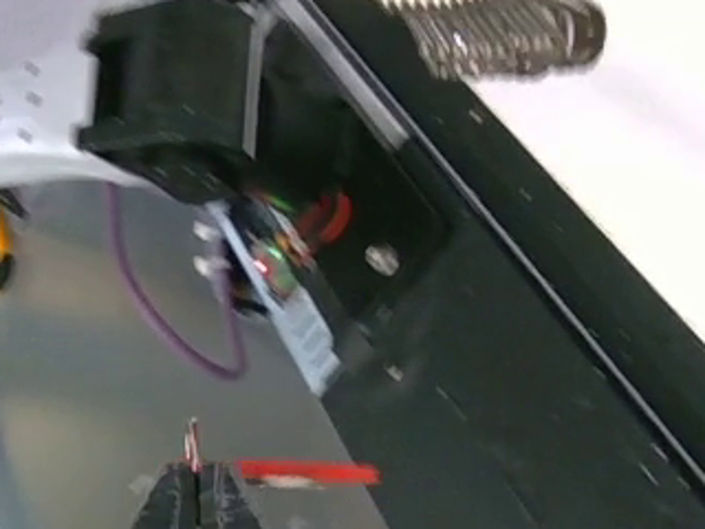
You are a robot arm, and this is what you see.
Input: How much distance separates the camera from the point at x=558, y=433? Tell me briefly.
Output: 0.408m.
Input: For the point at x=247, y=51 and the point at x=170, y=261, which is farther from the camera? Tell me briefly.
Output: The point at x=170, y=261, I'd say.
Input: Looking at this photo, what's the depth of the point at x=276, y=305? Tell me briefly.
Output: About 0.539m from the camera.
